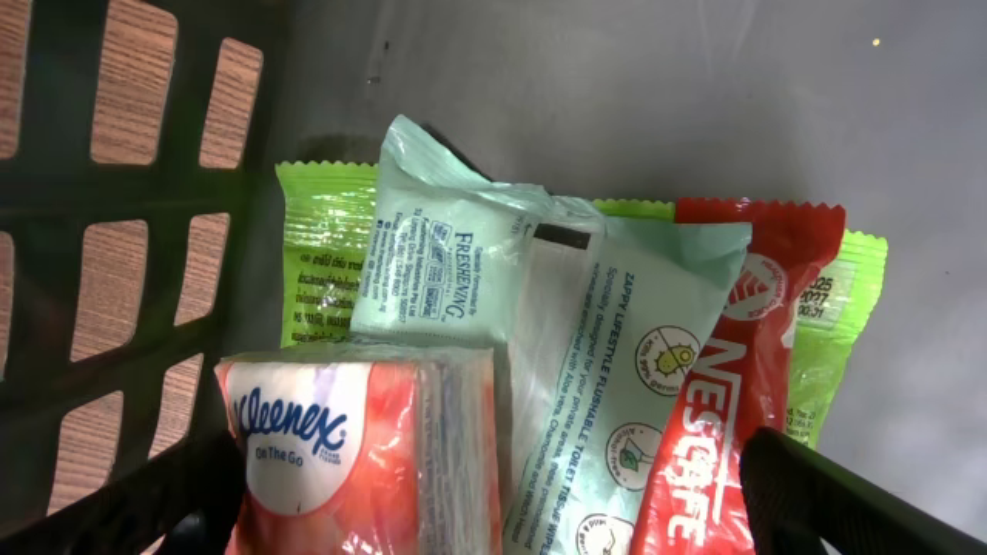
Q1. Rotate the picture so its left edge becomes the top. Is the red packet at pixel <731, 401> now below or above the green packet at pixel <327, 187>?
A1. below

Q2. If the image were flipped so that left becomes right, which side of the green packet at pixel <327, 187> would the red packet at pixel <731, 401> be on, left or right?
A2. left

